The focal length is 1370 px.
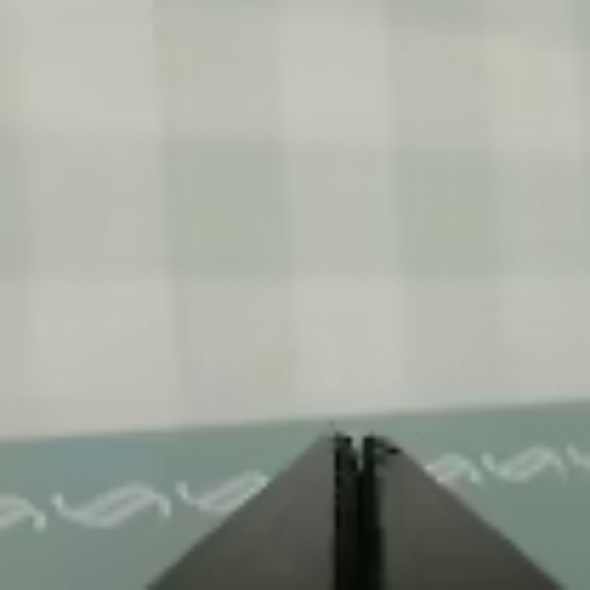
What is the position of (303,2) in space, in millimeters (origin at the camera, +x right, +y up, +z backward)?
(3, 86, -402)

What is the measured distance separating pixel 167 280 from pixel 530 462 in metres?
0.134

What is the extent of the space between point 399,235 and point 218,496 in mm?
97

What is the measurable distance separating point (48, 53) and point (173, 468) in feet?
0.375

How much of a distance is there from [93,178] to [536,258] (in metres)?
0.150

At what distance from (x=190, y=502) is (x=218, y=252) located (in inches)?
2.71

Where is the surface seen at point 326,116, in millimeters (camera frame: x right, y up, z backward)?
(9, 53, -402)

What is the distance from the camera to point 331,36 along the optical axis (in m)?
0.406

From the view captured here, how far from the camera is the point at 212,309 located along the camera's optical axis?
14.88 inches

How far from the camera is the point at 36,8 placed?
36.1 cm

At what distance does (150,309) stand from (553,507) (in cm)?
14.9

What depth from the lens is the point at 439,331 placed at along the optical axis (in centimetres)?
41.5

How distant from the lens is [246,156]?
0.388 meters

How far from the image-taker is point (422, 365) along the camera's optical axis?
41.0 cm

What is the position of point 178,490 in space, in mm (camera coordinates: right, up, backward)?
(-31, -52, -367)

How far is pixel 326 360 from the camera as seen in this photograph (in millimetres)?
394

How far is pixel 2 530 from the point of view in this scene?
0.343 m

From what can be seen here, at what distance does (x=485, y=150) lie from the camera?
0.430 metres
